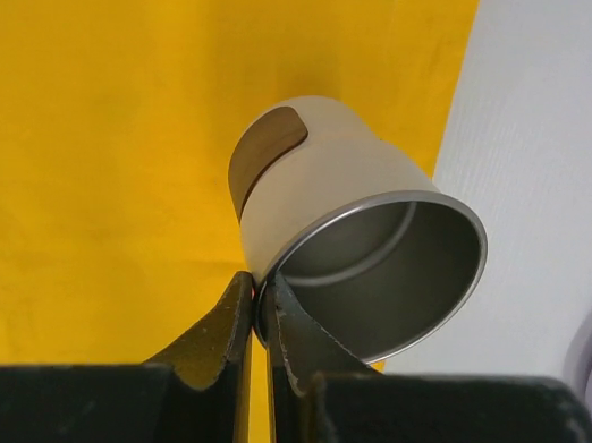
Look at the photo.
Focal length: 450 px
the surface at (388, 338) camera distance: 169 mm
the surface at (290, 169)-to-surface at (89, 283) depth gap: 98 mm
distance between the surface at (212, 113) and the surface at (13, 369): 194 mm
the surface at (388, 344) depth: 167 mm
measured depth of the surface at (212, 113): 215 mm
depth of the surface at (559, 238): 288 mm
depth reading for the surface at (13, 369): 33 mm
